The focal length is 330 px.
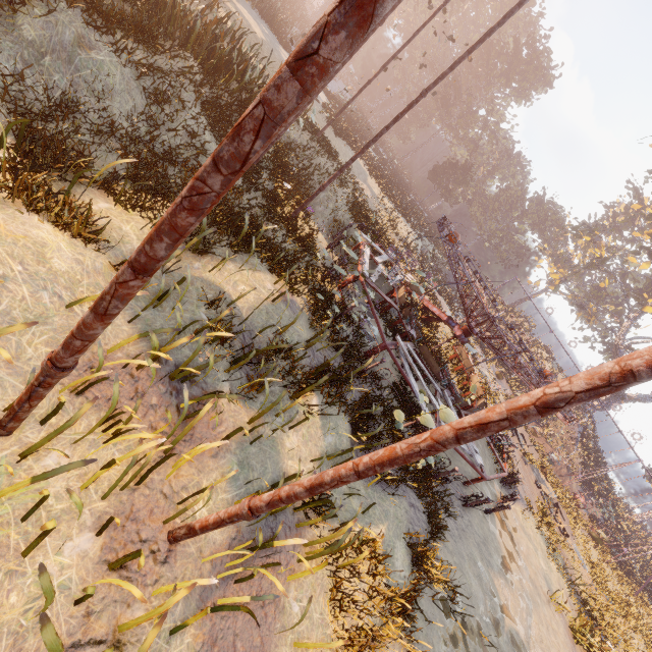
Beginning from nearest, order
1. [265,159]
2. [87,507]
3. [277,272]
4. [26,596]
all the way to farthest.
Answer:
1. [26,596]
2. [87,507]
3. [277,272]
4. [265,159]

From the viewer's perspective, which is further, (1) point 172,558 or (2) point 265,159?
(2) point 265,159

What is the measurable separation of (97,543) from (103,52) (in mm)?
8930

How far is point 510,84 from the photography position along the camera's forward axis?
5162cm

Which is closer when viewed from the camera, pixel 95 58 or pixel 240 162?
pixel 240 162

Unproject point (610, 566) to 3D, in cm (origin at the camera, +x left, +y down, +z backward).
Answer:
(-2272, 1923, -2602)

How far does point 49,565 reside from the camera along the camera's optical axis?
9.37 ft

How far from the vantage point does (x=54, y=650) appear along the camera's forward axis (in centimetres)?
209

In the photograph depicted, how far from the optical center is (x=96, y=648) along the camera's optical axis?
9.15 feet

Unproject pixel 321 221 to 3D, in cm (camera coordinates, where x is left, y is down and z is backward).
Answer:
(22, -490, -1529)

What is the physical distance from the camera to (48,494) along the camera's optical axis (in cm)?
280

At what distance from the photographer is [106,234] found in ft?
17.9

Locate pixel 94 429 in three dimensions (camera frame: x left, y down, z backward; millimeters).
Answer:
(2559, 1142, -3600)

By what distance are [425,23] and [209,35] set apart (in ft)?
33.7

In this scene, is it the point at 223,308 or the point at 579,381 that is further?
the point at 223,308

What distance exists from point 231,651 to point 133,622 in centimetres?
176

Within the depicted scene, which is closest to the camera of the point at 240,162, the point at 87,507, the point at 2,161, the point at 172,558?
the point at 240,162

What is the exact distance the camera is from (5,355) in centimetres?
287

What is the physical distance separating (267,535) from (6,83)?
29.3 ft

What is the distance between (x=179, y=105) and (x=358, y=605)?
11.8m

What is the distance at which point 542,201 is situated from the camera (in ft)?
204

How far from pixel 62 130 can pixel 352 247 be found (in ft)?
37.9

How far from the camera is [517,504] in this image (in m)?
15.2
